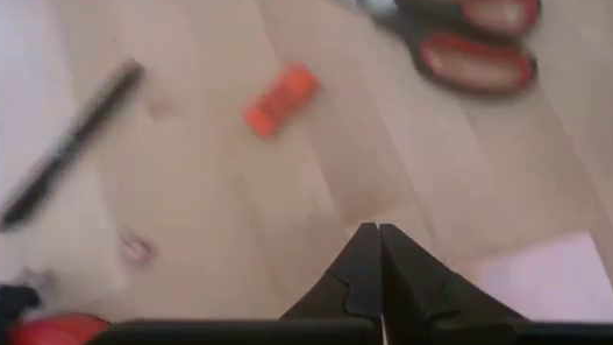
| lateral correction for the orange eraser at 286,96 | 4.3 cm left |
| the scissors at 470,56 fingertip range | 16.2 cm |
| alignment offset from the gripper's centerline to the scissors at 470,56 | 6.8 cm right / 4.3 cm up |
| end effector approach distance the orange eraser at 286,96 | 14.1 cm |
